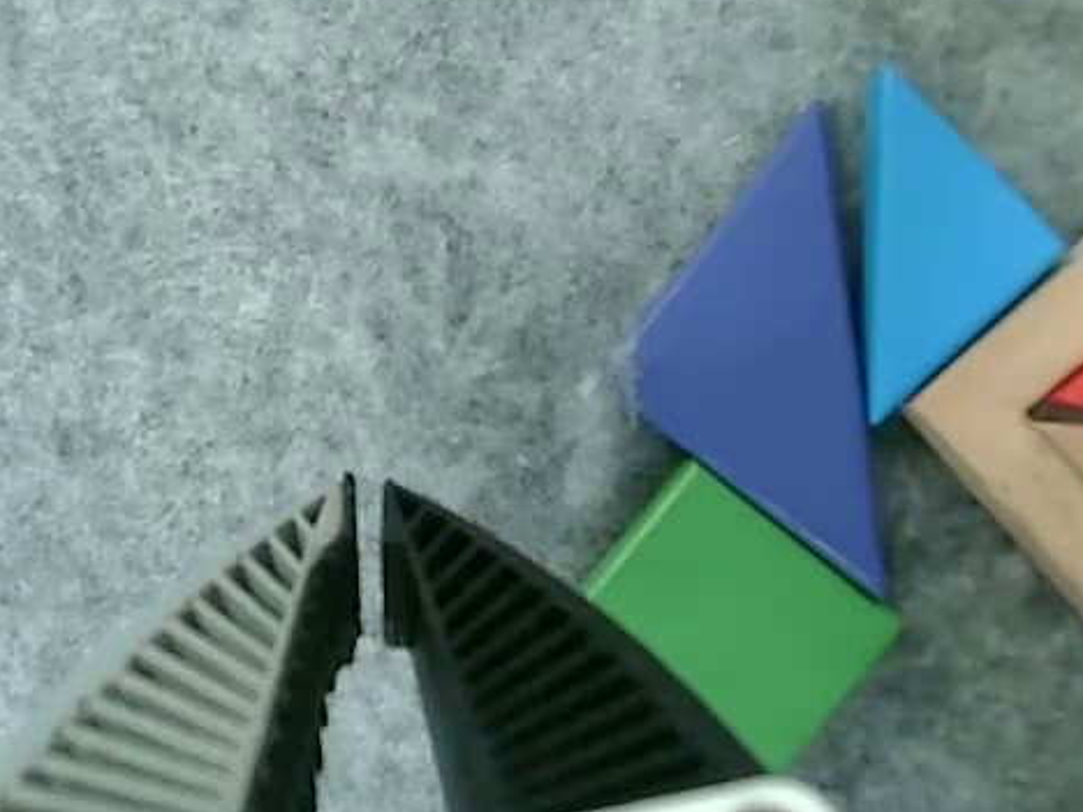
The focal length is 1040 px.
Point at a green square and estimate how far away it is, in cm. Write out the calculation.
Pixel: (743, 607)
Endpoints: (631, 526), (841, 700)
Size in the image = √((841 − 631)² + (700 − 526)²) = 273 px
Physical size ≈ 3.5 cm
Distance = focal length × physical size / size in the image = 1040 × 3.5 / 273 = 13.3 cm
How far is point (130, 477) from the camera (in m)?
0.156
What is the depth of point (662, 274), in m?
0.149
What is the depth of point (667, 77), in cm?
14.9
